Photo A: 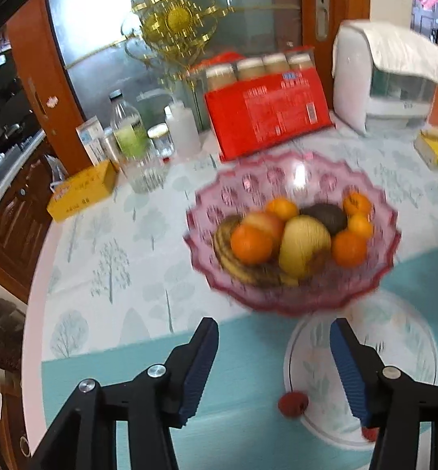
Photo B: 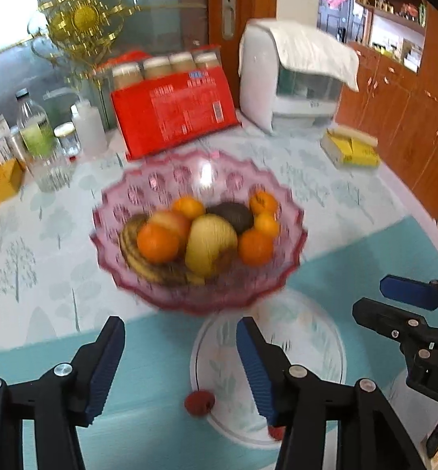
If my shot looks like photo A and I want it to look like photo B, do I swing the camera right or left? right
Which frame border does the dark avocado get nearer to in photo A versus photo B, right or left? right
